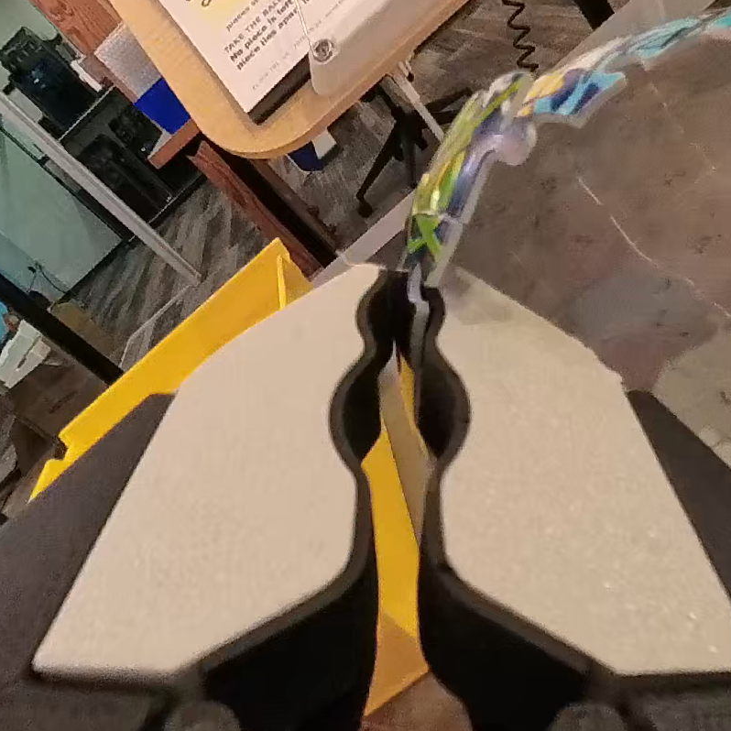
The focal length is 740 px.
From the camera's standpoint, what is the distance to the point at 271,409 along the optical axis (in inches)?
3.65

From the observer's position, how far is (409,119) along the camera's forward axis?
9.107 ft

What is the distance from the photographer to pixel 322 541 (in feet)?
0.25

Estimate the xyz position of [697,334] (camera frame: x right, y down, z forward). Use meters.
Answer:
(0.074, -0.007, 0.159)

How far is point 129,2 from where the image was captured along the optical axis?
16.72 inches

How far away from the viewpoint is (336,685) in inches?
3.06

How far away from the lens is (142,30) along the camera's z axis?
1.376 feet

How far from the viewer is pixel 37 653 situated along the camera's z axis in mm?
67

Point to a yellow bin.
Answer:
(202, 335)

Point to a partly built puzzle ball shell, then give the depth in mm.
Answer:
(682,172), 132 mm

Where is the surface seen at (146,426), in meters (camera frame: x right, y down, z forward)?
(-0.026, 0.007, 0.091)

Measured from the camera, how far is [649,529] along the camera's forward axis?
0.07 m

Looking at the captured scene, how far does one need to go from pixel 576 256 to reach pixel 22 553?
110mm
